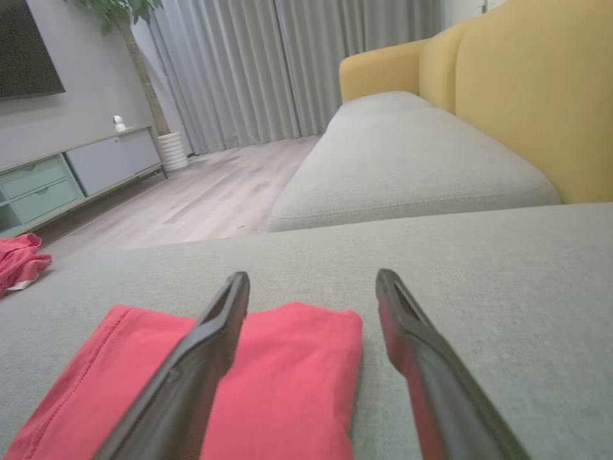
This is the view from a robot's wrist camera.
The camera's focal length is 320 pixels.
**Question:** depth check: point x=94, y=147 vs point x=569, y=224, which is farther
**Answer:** point x=94, y=147

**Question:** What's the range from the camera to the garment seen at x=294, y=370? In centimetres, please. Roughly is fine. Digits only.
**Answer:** 17

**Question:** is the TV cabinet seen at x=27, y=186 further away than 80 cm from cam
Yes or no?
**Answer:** Yes

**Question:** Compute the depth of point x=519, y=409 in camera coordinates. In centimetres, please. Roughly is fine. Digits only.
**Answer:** 16

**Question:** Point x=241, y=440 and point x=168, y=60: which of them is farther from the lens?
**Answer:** point x=168, y=60

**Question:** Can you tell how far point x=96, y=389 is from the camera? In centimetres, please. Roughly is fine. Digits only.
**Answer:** 20

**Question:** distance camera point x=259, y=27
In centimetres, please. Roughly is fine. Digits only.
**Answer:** 340

